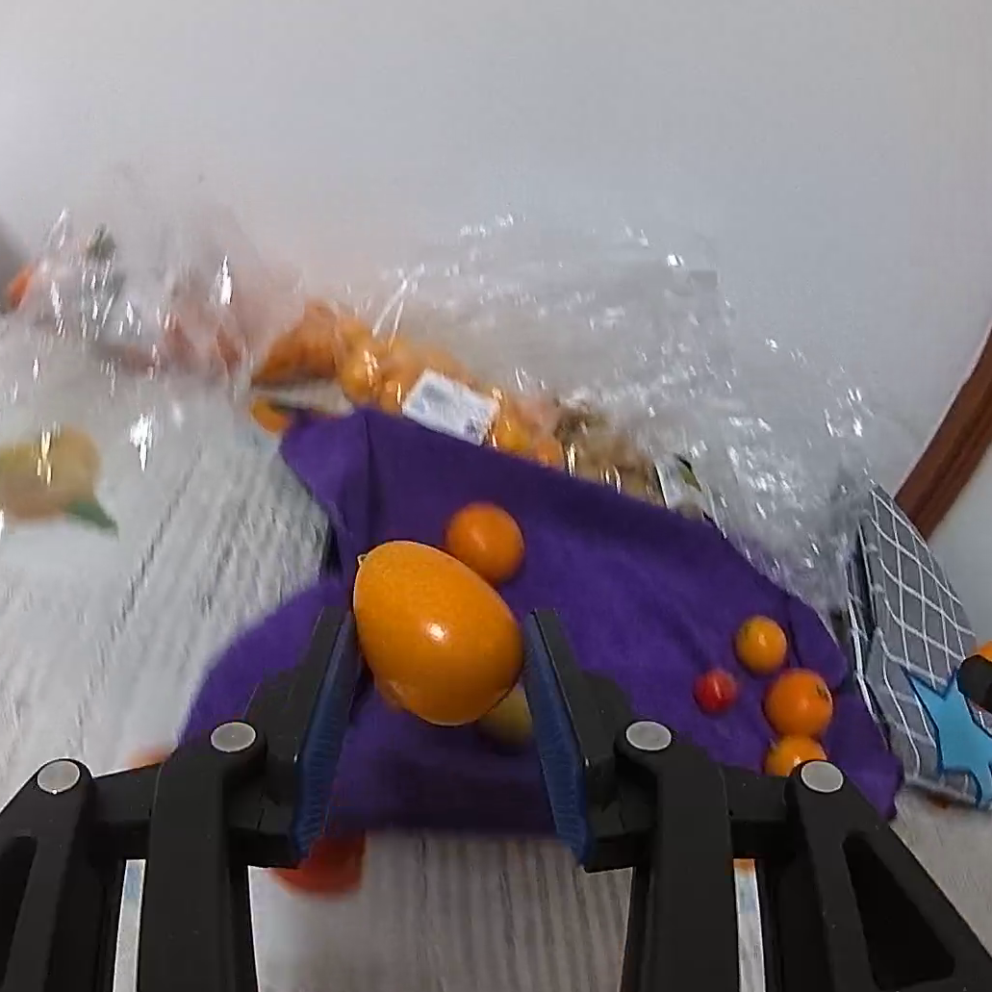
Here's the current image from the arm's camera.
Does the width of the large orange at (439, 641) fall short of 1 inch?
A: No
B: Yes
A: No
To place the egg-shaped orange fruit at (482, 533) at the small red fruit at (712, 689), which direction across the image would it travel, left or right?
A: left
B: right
B: right
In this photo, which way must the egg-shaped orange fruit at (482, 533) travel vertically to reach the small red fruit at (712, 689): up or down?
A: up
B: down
B: down
